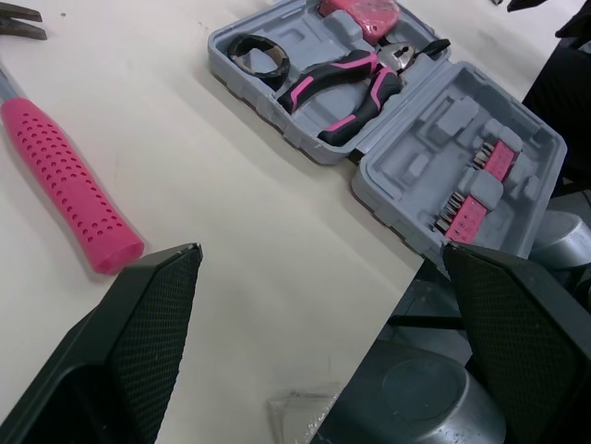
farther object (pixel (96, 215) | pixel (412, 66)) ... pixel (412, 66)
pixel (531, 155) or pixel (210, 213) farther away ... pixel (531, 155)
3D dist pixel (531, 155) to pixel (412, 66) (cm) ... 13.0
